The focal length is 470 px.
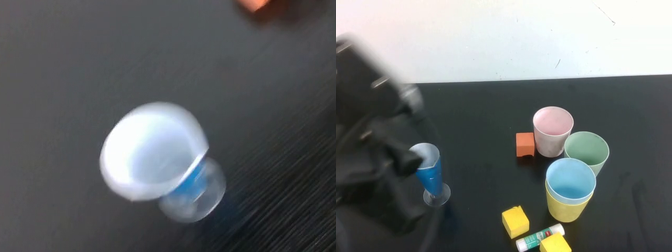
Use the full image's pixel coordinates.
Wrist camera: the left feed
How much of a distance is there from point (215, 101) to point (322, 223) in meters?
0.136

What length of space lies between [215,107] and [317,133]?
8.9 cm

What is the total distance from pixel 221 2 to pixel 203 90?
0.095m

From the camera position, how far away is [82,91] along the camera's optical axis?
0.453m

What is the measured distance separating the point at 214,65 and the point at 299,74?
0.077m

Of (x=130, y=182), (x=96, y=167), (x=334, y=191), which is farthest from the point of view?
(x=96, y=167)

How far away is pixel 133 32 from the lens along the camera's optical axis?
464 mm

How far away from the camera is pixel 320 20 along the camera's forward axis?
421 mm

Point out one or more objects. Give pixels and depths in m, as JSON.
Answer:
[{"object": "conical cup", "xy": [154, 151], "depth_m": 0.301}]

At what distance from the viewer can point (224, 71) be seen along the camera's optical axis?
0.426 metres

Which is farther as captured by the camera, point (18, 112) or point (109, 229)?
point (18, 112)

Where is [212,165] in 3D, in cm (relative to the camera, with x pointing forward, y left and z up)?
(39.8, -3.7, -3.3)

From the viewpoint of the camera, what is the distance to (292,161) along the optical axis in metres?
0.383

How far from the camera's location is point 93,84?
45.3 cm

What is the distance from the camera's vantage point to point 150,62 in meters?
0.448

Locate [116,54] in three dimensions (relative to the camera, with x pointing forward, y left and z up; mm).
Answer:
(459, 50, 69)

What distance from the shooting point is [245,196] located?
38.2cm

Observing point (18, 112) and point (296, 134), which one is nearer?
point (296, 134)
